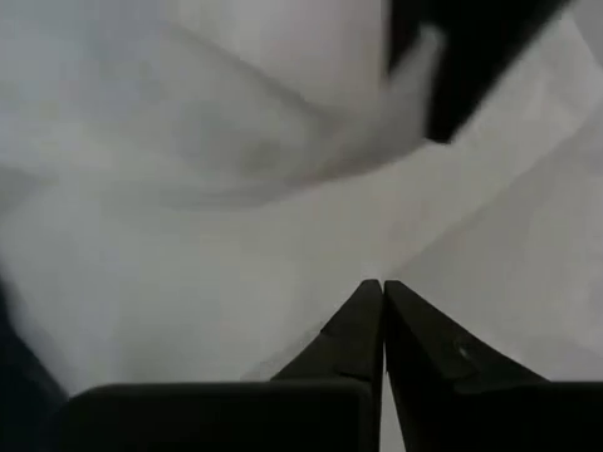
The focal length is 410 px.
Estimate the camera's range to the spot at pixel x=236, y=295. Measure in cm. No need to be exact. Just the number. 18
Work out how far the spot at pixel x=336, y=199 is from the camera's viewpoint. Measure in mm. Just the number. 190
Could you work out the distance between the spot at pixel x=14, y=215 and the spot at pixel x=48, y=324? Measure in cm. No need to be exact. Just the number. 5
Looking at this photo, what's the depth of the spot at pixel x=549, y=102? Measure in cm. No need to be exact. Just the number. 21
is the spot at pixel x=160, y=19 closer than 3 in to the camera no
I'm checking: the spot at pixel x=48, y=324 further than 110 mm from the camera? yes
